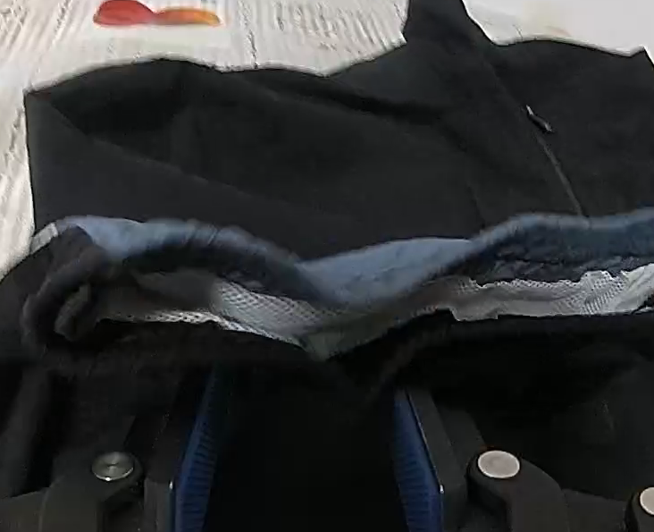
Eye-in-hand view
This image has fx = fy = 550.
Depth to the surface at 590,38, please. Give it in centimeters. around 48.7 centimeters
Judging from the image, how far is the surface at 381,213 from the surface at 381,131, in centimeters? around 4.7 centimeters
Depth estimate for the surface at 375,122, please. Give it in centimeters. around 24.6 centimeters
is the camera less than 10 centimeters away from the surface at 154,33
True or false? false
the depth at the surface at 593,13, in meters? around 0.463 meters
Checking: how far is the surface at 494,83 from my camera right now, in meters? around 0.270 meters
